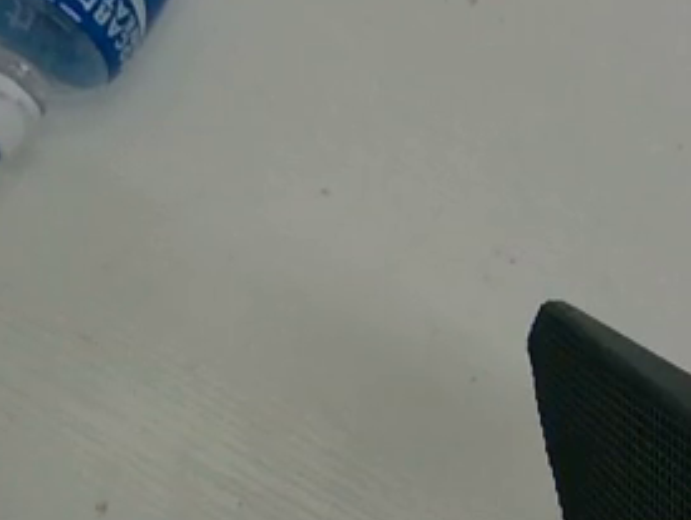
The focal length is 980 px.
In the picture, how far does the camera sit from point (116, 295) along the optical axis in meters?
0.360

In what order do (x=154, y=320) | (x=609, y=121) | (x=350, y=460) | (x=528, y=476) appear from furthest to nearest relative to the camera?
(x=609, y=121), (x=528, y=476), (x=350, y=460), (x=154, y=320)

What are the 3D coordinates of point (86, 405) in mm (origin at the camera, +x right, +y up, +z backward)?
(-93, -52, -347)

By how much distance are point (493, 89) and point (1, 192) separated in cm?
23.0

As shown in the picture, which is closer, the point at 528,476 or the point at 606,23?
the point at 528,476

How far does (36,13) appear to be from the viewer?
0.318m

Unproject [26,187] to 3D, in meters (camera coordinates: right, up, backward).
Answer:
(-0.118, 0.027, -0.353)

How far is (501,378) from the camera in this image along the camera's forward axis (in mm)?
427

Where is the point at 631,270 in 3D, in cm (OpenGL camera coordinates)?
(13.5, -0.4, -47.3)

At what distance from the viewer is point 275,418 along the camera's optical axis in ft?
1.239

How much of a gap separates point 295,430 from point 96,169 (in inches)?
4.94

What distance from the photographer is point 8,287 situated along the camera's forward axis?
34.3cm

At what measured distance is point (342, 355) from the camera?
396 millimetres

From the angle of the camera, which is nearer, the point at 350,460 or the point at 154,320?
the point at 154,320

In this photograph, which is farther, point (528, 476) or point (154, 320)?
point (528, 476)

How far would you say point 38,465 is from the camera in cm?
33.5

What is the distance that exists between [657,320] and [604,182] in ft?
0.228

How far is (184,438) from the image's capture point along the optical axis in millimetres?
360

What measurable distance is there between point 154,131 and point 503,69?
0.577 feet

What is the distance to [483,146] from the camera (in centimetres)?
44.9

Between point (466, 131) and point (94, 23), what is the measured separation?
0.189 m

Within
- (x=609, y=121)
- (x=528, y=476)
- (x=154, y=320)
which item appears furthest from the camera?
(x=609, y=121)

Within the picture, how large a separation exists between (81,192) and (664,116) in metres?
0.300
